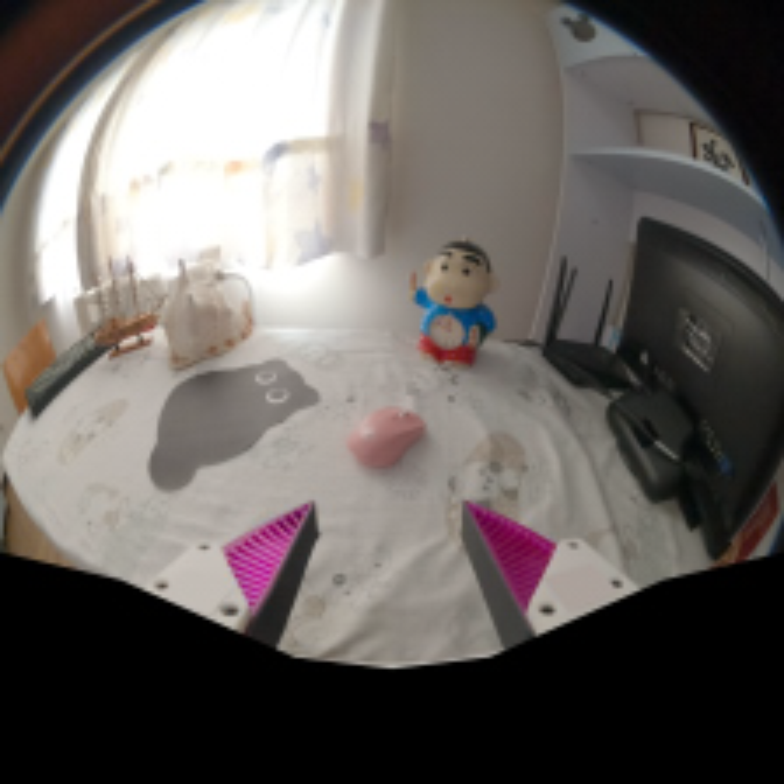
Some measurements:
The mouse seen at (x=386, y=435) has a width of 6 centimeters.
Between the mouse seen at (x=386, y=435) and the figurine seen at (x=456, y=323), the nearer to the camera turns out to be the mouse.
The figurine seen at (x=456, y=323) and the mouse seen at (x=386, y=435) sit about 26 centimeters from each other.
